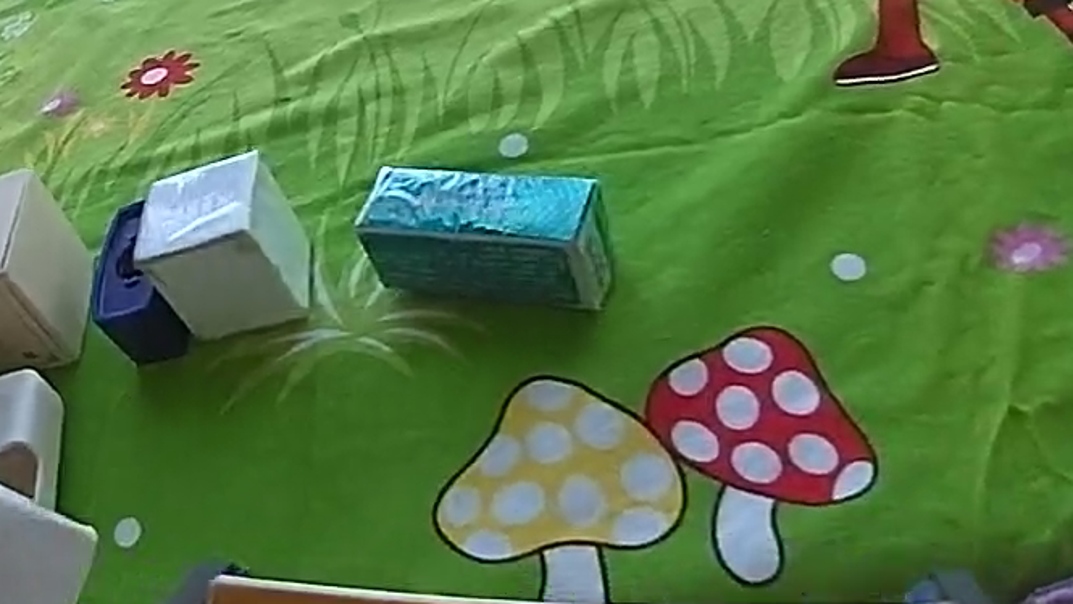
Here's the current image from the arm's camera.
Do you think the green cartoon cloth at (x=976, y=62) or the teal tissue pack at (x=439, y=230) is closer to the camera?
The teal tissue pack, I think.
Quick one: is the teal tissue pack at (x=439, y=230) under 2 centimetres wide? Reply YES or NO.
NO
